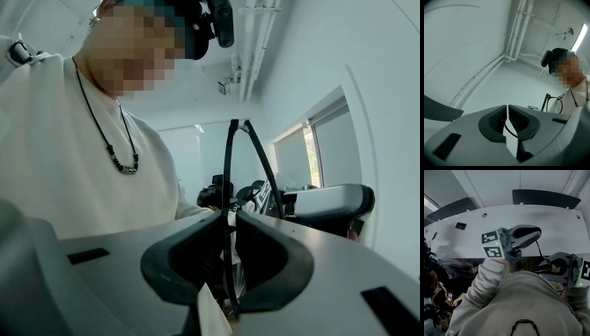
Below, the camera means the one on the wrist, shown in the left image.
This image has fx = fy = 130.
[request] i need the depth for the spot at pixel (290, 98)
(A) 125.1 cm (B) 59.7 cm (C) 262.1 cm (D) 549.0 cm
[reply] (A) 125.1 cm
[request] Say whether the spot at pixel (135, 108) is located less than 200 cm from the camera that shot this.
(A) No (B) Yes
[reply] (A) No
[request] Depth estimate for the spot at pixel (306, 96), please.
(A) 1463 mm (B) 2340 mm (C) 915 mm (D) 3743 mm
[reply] (C) 915 mm
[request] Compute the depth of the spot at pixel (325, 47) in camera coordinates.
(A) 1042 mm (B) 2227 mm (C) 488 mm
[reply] (C) 488 mm
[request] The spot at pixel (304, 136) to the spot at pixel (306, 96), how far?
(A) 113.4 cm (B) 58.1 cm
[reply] (B) 58.1 cm
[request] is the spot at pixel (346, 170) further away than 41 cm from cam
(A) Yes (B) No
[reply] (A) Yes
